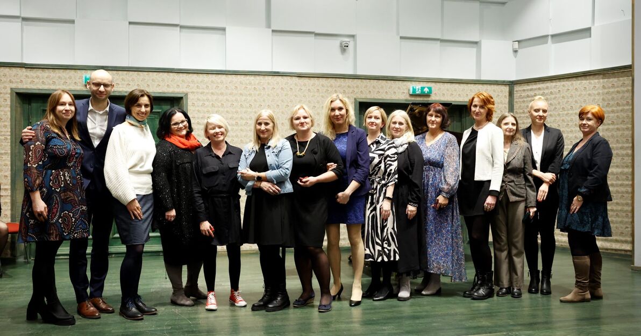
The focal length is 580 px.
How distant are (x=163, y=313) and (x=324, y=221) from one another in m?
1.30

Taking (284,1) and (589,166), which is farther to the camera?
(284,1)

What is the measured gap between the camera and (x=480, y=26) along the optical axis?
7.90 metres

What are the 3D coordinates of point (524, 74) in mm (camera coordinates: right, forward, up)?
(2737, 7777, 1255)

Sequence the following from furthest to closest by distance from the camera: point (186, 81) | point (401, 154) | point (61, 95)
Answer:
point (186, 81) > point (401, 154) > point (61, 95)

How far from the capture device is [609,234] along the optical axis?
173 inches

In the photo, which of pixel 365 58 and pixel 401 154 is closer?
pixel 401 154

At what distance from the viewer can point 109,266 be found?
6.25 meters

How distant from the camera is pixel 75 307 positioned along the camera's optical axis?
14.0ft

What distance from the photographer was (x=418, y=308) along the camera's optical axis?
4250mm

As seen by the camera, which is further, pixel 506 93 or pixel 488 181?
pixel 506 93

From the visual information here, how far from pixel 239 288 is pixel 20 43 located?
12.6 feet

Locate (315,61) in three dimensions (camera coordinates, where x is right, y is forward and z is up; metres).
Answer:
(-0.06, 7.31, 1.35)

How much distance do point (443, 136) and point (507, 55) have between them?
3884mm

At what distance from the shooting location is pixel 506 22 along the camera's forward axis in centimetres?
796

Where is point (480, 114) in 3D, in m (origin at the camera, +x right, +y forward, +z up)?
(1.25, 4.54, 0.42)

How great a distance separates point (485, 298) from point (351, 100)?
3.47 m

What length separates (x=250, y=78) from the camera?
7.01 m

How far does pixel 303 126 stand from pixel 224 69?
315cm

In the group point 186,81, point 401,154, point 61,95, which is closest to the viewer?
point 61,95

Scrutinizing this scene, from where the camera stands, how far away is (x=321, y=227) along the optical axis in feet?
13.4

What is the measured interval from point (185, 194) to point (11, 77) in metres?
3.59

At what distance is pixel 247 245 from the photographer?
7164 millimetres
